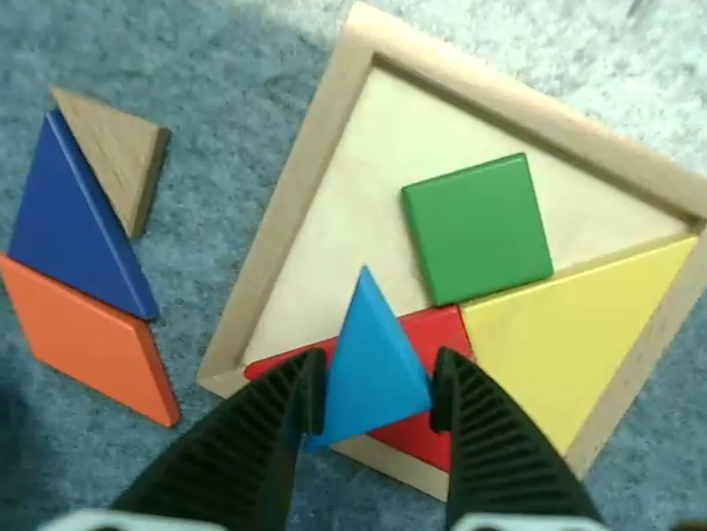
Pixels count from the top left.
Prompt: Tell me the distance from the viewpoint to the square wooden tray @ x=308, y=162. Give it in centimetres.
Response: 14.6 cm.

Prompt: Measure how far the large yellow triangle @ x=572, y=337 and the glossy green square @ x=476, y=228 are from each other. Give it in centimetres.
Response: 4.2 cm.

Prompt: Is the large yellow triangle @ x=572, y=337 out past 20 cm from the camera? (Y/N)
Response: N.

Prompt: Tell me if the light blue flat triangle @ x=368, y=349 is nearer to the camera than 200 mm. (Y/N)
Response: Y.

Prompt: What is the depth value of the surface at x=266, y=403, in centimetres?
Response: 10.3 cm.

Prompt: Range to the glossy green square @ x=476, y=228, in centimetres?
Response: 14.2 cm.

